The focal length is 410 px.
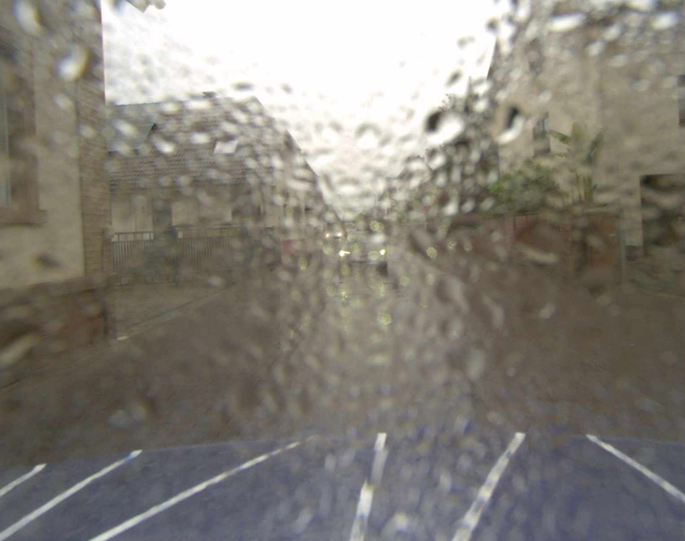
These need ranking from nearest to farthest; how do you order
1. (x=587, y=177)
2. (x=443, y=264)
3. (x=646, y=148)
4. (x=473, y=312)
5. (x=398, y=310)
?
1. (x=473, y=312)
2. (x=398, y=310)
3. (x=646, y=148)
4. (x=587, y=177)
5. (x=443, y=264)

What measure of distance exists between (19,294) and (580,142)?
1173cm

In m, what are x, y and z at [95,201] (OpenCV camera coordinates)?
(-3.29, -0.96, 5.88)

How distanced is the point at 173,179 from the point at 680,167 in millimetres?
17518

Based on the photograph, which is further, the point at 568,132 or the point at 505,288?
the point at 568,132

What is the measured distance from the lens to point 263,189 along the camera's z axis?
17505 mm

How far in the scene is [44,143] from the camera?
5.07 meters

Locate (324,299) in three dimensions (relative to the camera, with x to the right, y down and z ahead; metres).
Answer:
(-0.34, 0.65, 9.79)

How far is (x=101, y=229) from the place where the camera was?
5973 mm

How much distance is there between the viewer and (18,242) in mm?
4750

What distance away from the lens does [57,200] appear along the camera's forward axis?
5284 millimetres

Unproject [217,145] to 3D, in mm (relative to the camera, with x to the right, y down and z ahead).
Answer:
(-5561, -5786, 18942)

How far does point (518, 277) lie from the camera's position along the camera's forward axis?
10.9 meters

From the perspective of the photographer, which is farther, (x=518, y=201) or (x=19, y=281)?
(x=518, y=201)

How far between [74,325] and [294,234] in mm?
15476

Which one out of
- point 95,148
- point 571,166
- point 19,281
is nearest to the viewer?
point 19,281

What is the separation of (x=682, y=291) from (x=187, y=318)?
9.71 metres

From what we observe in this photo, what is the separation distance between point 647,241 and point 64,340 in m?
12.3

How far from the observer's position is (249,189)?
57.6 ft

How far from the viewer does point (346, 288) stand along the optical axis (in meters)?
11.4

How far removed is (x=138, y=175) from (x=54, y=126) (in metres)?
14.8

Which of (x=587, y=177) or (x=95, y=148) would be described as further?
(x=587, y=177)

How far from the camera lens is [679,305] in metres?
6.63
